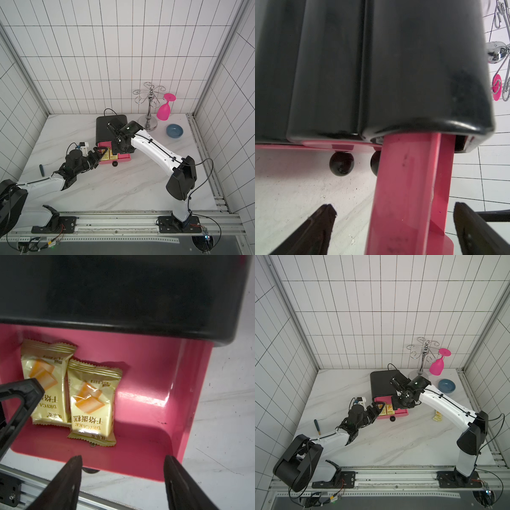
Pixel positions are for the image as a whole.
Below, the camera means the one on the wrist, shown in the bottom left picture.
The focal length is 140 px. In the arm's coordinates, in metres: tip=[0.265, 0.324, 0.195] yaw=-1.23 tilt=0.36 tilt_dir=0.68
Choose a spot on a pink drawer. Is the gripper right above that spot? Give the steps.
Pink drawer: pixel (144, 387)
Going straight down, the gripper lands at: (132, 423)
Offset right in the picture ≈ 0.013 m
Offset up in the picture ≈ 0.040 m
Picture right, in the arm's axes = (cos(yaw), sin(yaw)) = (cos(-1.23), sin(-1.23)) = (0.334, -0.942)
Picture up, in the arm's axes = (-sin(yaw), cos(yaw)) = (0.942, 0.334)
Move = offset right × picture right + offset up × picture up = 0.013 × (0.334, -0.942) + 0.040 × (0.942, 0.334) = (0.042, 0.001) m
Target = tip + move = (0.265, 0.324) + (0.042, 0.001) = (0.307, 0.325) m
Distance to move = √(0.042² + 0.001²) = 0.042 m
Lined up (within 0.02 m)? 0.042 ≥ 0.02, so no
